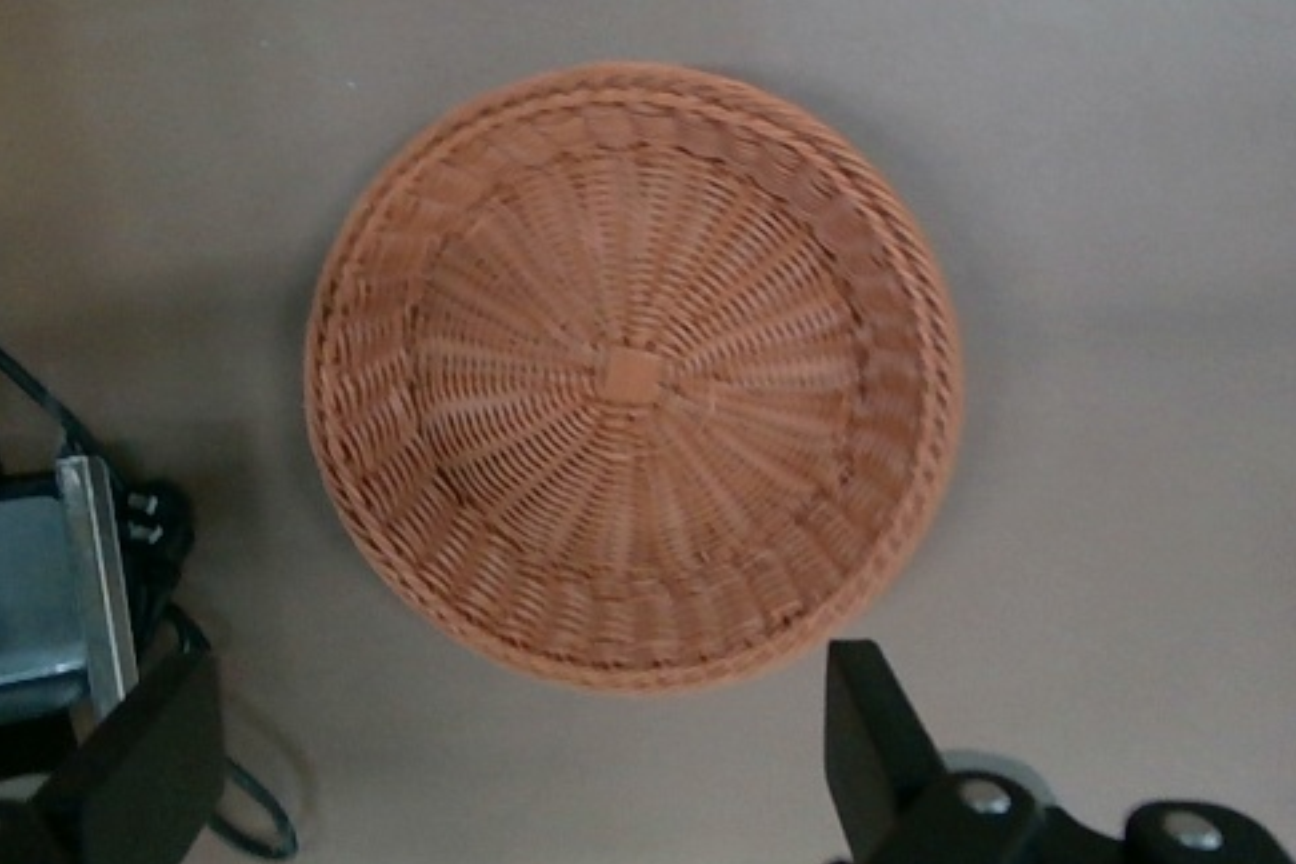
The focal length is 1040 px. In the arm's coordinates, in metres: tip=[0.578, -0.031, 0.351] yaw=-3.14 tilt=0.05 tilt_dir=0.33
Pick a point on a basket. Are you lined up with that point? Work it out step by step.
Basket: pixel (630, 374)
Where the gripper would land: (667, 293)
Gap right in the picture ~ -0.019 m
Gap up in the picture ~ -0.040 m
Picture right, in the arm's axes = (cos(yaw), sin(yaw)) = (cos(-3.14), sin(-3.14)) = (-1.000, -0.002)
Picture up, in the arm's axes = (-sin(yaw), cos(yaw)) = (0.002, -1.000)
Move = gap right * picture right + gap up * picture up = -0.019 * (-1.000, -0.002) + (-0.040) * (0.002, -1.000) = (0.019, 0.040) m
New position = tip + move = (0.578, -0.031) + (0.019, 0.040) = (0.597, 0.009) m
Distance to move = sqrt(0.019**2 + 0.040**2) = 0.044 m
Lined up (within 0.02 m)? 0.044 >= 0.02, so no
